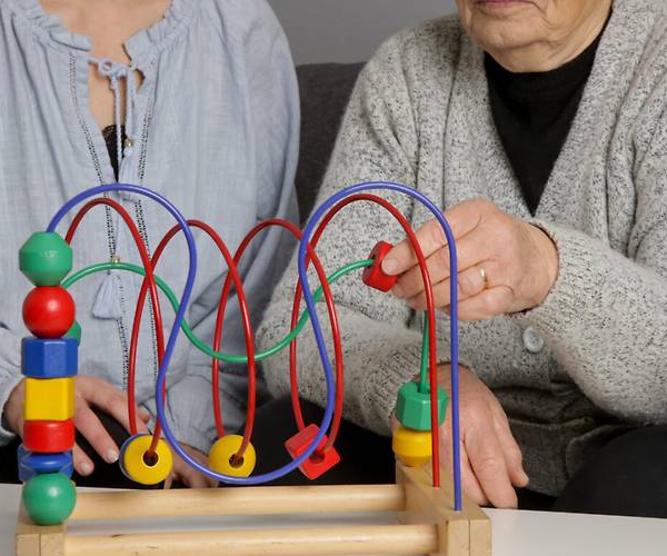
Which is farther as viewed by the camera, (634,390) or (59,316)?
(634,390)

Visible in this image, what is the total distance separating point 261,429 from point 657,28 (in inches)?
25.8

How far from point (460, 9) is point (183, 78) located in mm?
383

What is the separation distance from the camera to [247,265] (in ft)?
5.15

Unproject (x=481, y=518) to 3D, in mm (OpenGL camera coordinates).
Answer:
(108, -175, -833)

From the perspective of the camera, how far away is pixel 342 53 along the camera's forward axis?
239 cm

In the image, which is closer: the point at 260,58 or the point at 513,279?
the point at 513,279

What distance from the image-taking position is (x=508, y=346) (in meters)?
1.36

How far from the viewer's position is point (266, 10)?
1579mm

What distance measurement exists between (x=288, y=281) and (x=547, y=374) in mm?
325

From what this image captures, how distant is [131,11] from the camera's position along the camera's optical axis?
4.89 feet

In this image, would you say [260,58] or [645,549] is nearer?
[645,549]

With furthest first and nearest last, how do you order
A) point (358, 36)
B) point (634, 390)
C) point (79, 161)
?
point (358, 36) → point (79, 161) → point (634, 390)

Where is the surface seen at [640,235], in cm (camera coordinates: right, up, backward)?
(34, 5, -125)

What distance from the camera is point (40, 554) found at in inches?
31.3

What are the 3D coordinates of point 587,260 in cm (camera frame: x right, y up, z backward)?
(23, 2, -105)

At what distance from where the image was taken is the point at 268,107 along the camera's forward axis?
156cm

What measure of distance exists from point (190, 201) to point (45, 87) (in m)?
0.23

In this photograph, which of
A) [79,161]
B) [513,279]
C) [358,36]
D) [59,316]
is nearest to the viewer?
[59,316]

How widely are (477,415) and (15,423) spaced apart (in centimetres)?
52

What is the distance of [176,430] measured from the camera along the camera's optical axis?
1442mm

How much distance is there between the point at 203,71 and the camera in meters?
1.51

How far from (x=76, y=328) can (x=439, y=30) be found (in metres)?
0.76
